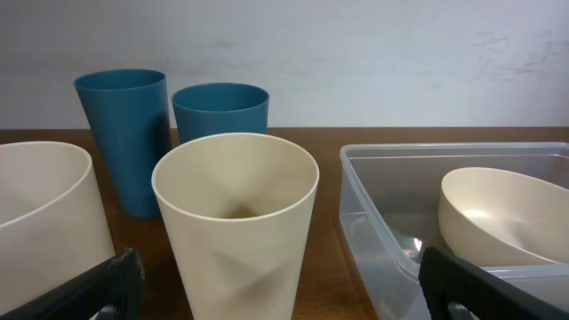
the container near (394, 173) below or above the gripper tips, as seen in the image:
above
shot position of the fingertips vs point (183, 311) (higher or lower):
higher
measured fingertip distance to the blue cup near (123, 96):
26.1 centimeters
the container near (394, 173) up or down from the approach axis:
down
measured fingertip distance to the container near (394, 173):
29.7 centimeters
